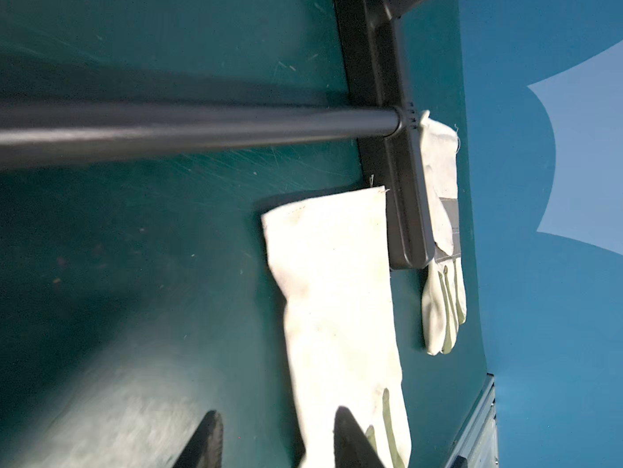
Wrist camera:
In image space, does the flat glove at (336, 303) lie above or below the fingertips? above
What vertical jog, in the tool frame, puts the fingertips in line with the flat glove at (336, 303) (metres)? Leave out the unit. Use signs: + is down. 0.037
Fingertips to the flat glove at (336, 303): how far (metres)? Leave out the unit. 0.117
